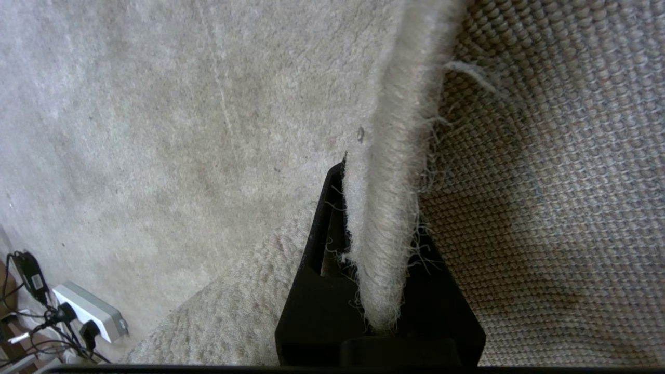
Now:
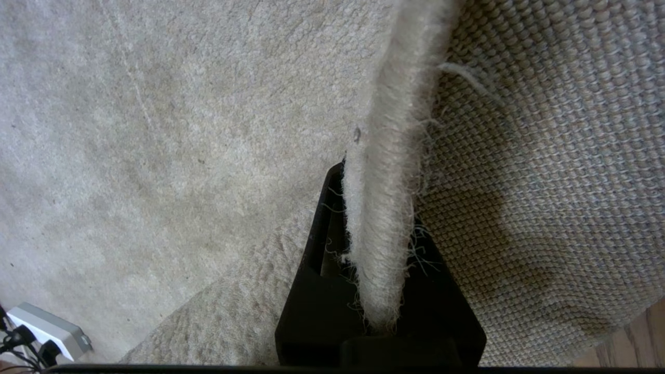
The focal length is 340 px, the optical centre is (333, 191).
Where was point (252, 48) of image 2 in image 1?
[352, 68]
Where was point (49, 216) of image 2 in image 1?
[109, 204]
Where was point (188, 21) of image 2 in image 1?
[288, 36]
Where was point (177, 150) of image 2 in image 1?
[253, 157]
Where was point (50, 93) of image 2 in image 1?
[133, 91]
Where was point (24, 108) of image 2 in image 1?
[104, 103]
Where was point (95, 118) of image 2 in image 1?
[173, 118]
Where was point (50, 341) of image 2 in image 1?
[91, 321]
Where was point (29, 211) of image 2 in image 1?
[90, 197]
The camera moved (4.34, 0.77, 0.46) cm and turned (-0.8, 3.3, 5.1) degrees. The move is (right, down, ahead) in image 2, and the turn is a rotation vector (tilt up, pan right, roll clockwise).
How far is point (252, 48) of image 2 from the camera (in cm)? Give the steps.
Match in image 1: (352, 68)
Lens distortion: small
Without the rotation = (352, 68) rotated by (0.8, -3.3, -5.1) degrees = (321, 62)
Disparity in x = 321 - 252 = 69 px
Pixels from centre = 321 - 333 = -12 px
Depth = (focal length * move right - pixels from centre * move ahead) / disparity = (340 * 4.34 - (-12) * 0.46) / 69 = (1475.6 - (-5.52)) / 69 = 1481.12 / 69 = 21.5 cm
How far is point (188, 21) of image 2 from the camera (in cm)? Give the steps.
Match in image 1: (288, 36)
Lens distortion: small
Without the rotation = (288, 36) rotated by (0.8, -3.3, -5.1) degrees = (253, 34)
Disparity in x = 253 - 188 = 65 px
Pixels from centre = 253 - 333 = -80 px
Depth = (focal length * move right - pixels from centre * move ahead) / disparity = (340 * 4.34 - (-80) * 0.46) / 65 = (1475.6 - (-36.8)) / 65 = 1512.4 / 65 = 23.3 cm
